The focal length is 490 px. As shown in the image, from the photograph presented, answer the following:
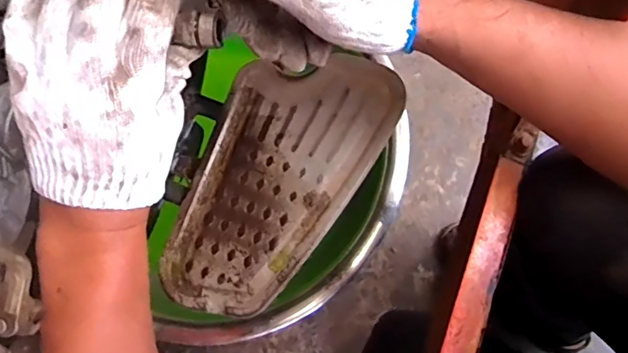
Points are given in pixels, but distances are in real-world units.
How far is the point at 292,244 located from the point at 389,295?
35.8 cm

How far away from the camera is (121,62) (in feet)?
0.867

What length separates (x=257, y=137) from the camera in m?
0.538

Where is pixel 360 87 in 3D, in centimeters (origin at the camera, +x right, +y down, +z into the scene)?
(4.8, -9.3, 51.6)

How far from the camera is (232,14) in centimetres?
31.3

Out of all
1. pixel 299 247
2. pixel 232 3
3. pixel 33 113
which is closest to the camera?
pixel 33 113

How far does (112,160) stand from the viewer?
27.5 cm

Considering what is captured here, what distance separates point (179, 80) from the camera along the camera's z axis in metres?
0.314

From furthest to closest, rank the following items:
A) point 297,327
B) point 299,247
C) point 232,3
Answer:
point 297,327 → point 299,247 → point 232,3

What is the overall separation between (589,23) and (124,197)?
29.7 cm

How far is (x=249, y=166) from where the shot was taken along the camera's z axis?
53.5 centimetres

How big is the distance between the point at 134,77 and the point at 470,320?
303mm

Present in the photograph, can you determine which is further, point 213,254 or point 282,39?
point 213,254

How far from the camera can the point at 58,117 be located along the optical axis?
0.869 feet

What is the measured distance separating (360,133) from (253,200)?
134mm

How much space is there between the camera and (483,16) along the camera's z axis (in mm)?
283

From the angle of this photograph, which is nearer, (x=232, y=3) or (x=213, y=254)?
(x=232, y=3)

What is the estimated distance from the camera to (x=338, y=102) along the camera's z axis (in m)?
0.522

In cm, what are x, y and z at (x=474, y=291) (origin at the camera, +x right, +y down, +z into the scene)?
(12.9, 9.2, 39.6)

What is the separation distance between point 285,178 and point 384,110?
0.126 m

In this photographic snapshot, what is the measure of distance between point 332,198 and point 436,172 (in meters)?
0.393

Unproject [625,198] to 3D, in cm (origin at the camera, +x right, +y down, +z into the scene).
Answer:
(22.2, 1.5, 35.2)

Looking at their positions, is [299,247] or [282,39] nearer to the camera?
[282,39]
